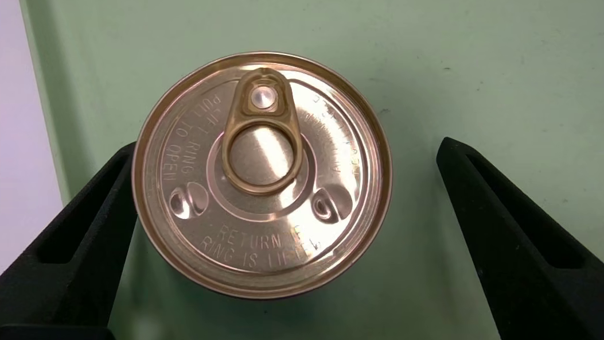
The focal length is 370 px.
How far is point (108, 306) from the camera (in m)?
0.085
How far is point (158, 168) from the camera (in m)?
0.097
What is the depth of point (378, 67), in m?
0.144
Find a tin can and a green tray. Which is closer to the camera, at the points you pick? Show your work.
Tin can: at (261, 174), depth ~ 9.7 cm
Green tray: at (476, 42), depth ~ 14.6 cm
Compare the depths: 9.7 < 14.6
Closer: tin can
